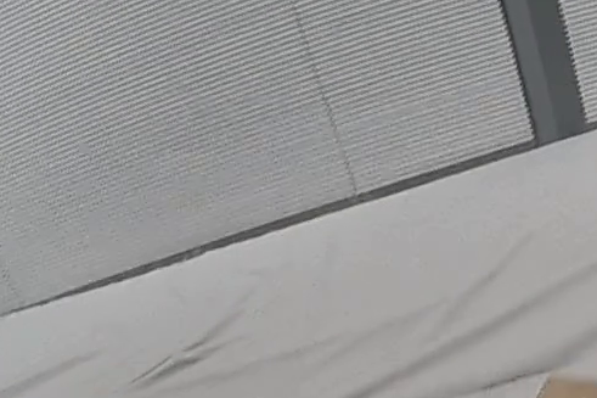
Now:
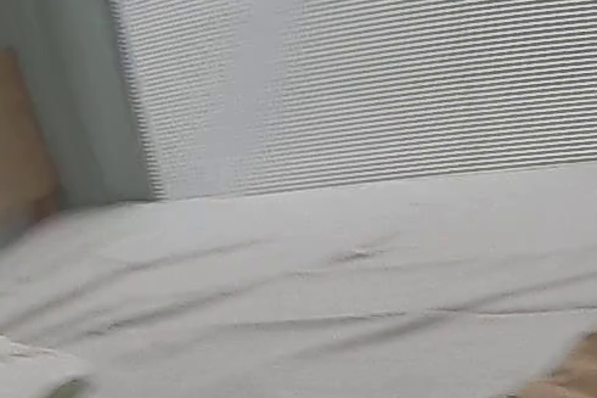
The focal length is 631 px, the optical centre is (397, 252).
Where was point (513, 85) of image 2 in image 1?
[348, 104]
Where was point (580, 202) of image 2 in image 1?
[447, 230]
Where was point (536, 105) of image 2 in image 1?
[379, 121]
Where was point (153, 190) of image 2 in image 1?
out of view
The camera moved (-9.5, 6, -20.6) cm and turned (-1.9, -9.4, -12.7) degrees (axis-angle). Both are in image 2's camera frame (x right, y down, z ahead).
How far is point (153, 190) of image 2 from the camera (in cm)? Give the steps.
Match in image 1: out of view, so can't triangulate
Depth ≈ 160.9 cm
